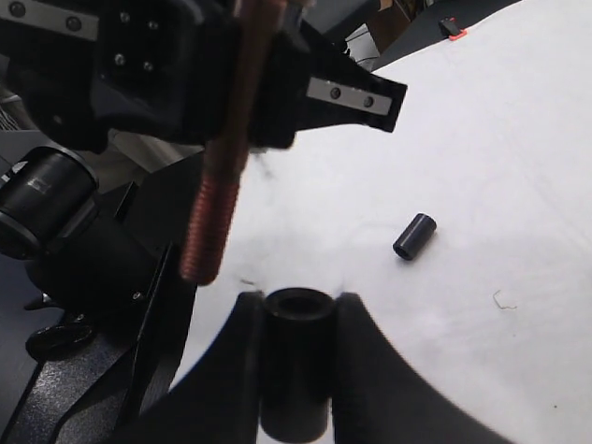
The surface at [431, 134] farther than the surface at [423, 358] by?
15.8 centimetres.

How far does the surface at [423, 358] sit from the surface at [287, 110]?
23.2 centimetres.

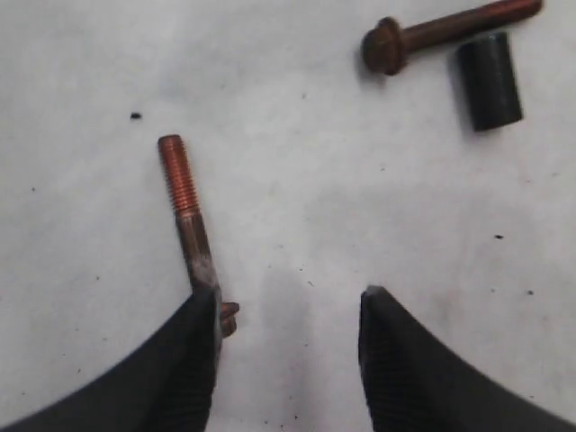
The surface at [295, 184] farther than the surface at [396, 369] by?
9.1 centimetres.

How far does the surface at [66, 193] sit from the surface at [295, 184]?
8.7 centimetres.

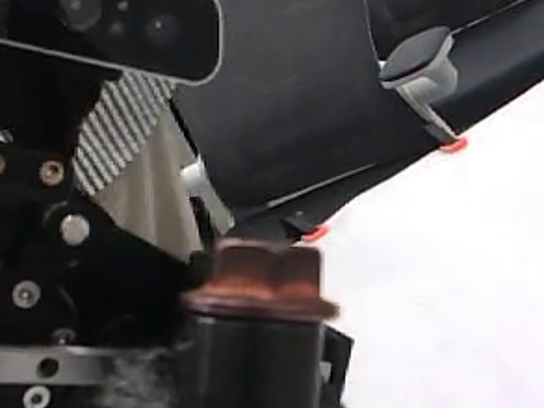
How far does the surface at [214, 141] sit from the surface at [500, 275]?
121.9 centimetres.

